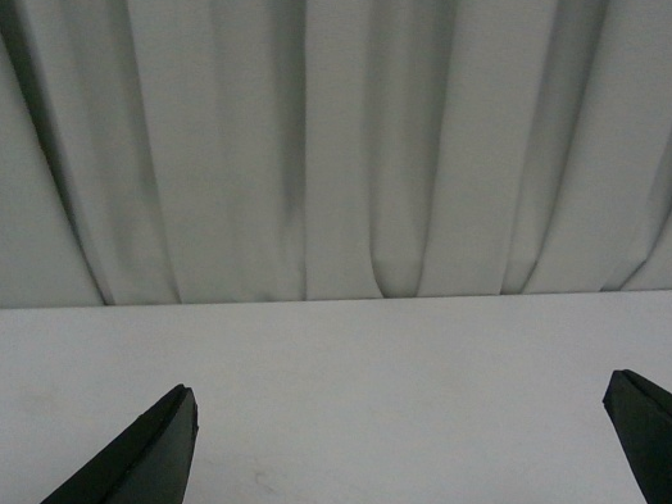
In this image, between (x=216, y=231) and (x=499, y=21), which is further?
(x=216, y=231)

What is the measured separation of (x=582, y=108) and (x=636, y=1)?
0.289 feet

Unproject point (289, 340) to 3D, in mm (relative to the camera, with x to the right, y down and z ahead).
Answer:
(-49, 93, 531)

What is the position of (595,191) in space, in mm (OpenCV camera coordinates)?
(252, -58, 494)

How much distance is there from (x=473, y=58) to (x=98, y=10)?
304 millimetres

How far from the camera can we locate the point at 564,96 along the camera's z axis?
1.516 feet

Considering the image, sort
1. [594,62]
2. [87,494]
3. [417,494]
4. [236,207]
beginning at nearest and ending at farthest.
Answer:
[87,494] < [417,494] < [594,62] < [236,207]

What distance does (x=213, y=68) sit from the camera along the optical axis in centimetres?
42.7

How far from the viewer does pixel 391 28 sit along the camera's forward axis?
1.403ft

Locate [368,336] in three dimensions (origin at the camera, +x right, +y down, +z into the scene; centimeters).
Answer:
(3.4, 8.9, 53.4)

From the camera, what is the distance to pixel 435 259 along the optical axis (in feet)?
1.807

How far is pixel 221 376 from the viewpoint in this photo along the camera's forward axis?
484mm

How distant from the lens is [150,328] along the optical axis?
1.800 ft

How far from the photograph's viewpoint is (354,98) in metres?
0.435

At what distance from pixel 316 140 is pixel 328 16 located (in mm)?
102

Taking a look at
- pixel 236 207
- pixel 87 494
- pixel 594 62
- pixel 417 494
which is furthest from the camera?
pixel 236 207

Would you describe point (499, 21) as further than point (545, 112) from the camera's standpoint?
No

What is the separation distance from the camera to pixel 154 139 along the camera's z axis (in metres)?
0.461

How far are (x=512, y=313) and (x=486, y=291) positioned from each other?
0.037 meters

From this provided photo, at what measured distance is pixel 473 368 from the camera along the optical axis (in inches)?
19.30

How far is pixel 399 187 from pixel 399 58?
4.79 inches

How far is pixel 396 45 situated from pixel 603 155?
8.51 inches

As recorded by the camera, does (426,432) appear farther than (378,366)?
No
